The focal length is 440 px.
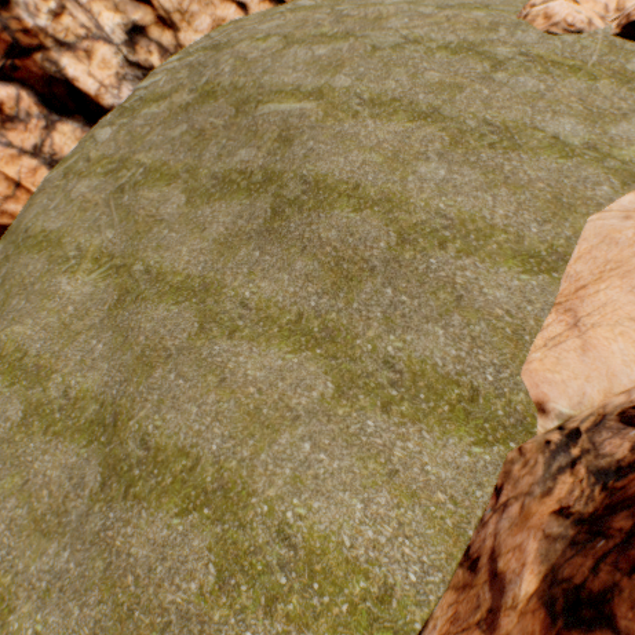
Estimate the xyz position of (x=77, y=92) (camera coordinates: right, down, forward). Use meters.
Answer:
(-8.73, -8.27, 17.06)

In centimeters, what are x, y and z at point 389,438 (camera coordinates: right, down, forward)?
(109, 180, 647)

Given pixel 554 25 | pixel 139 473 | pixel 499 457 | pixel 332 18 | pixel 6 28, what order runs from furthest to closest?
pixel 6 28 > pixel 332 18 > pixel 554 25 > pixel 139 473 > pixel 499 457

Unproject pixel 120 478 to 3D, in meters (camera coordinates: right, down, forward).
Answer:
(-3.19, 2.65, 7.52)

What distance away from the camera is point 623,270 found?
6536mm

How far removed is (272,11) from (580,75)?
12.9m

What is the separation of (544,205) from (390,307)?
3610 millimetres

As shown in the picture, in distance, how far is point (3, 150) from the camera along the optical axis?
17.3 m

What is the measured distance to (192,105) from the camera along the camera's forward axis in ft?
46.8

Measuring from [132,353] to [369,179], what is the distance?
6.09m

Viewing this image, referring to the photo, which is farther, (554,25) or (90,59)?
(90,59)

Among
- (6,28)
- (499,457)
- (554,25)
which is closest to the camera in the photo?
(499,457)

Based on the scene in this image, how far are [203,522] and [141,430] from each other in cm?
234

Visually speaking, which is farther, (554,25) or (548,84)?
(554,25)

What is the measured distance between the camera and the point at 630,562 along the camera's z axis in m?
3.05

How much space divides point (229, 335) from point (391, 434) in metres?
3.69

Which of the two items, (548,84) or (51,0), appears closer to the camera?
(548,84)

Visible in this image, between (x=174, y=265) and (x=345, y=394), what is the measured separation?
5.68 meters

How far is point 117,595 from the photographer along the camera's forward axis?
6206 mm

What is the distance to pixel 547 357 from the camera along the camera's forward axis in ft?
21.1

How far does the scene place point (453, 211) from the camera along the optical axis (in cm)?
833

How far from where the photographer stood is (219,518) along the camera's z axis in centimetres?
624

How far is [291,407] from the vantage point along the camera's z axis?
7.11m
